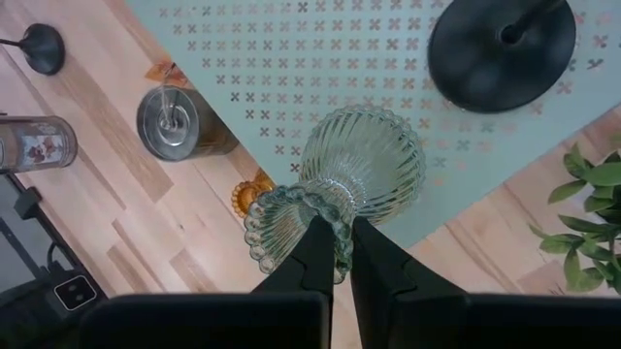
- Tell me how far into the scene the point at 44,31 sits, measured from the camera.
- 43.1 centimetres
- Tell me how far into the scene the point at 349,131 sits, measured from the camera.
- 14.0 centimetres
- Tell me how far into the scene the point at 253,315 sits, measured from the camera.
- 3.5 centimetres
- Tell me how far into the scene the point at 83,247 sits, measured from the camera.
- 49.0 centimetres
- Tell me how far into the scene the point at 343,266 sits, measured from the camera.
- 9.3 centimetres
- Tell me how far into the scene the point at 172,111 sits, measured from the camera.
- 30.5 centimetres
